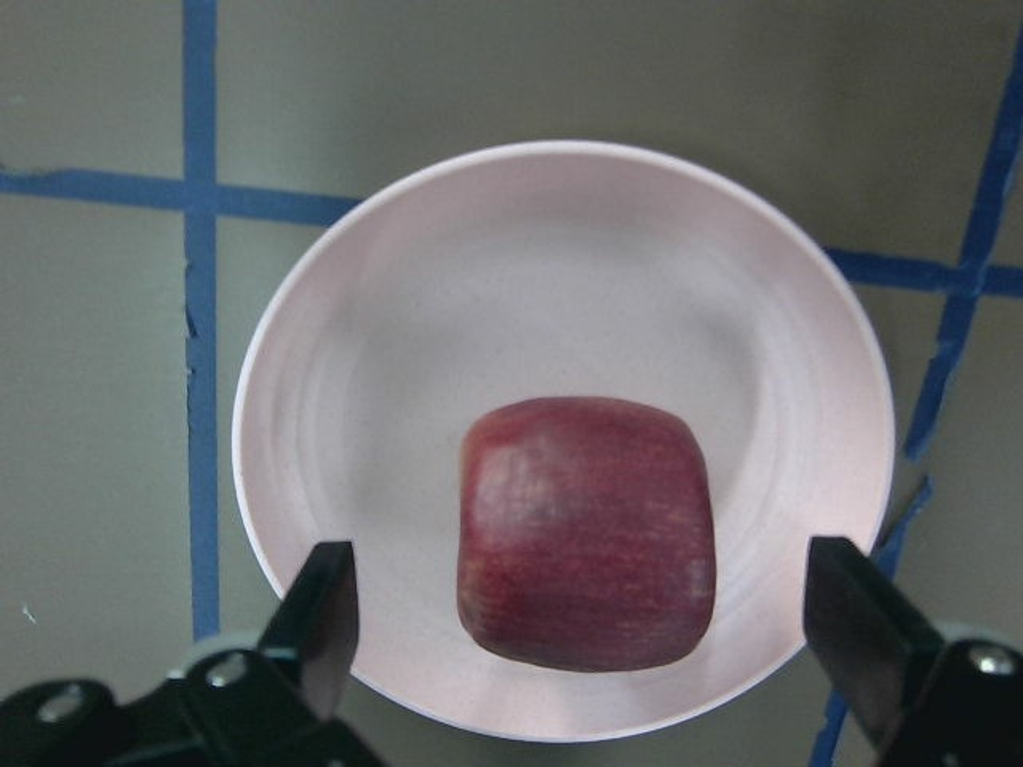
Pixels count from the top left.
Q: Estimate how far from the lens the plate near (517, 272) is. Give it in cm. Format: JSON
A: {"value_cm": 22.5}
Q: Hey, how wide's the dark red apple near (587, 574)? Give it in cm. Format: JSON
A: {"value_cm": 6.1}
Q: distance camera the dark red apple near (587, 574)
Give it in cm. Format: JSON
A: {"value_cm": 17.4}
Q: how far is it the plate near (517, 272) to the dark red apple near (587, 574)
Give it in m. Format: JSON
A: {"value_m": 0.094}
